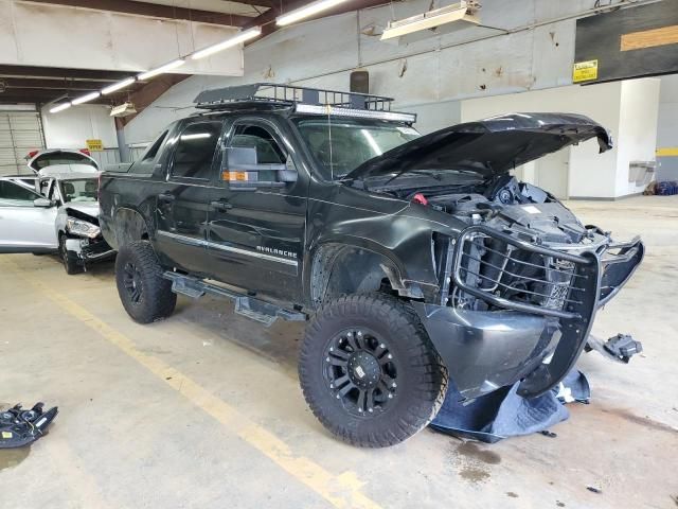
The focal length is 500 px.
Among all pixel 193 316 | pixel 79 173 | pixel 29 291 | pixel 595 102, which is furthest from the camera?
pixel 595 102

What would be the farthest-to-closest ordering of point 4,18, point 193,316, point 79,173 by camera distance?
1. point 4,18
2. point 79,173
3. point 193,316

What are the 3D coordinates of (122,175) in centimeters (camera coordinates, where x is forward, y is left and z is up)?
(486, 209, 76)

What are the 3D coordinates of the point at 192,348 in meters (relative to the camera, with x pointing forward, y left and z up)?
(4.20, 1.22, -0.78)

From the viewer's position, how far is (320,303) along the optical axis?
3148mm

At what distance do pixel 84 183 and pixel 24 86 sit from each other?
52.6 ft

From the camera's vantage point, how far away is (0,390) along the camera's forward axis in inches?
137

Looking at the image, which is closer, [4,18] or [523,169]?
[4,18]

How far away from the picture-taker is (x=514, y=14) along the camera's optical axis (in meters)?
11.3

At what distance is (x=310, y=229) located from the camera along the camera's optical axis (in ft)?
9.82

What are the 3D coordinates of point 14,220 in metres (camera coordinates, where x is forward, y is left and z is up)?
(7.06, 4.56, 0.48)

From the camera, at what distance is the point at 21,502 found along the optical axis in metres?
2.33

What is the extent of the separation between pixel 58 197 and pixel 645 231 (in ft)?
31.3

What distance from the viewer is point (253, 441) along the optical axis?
9.18ft

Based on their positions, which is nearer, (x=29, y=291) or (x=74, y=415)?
(x=74, y=415)

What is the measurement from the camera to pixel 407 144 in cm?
260

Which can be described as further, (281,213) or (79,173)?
(79,173)

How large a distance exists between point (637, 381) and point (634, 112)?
1241 centimetres

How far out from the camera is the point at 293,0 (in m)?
12.2

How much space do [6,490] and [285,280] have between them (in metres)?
1.78

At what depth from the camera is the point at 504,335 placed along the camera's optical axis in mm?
2250

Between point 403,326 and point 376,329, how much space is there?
0.51ft

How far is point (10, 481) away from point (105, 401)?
2.69 ft
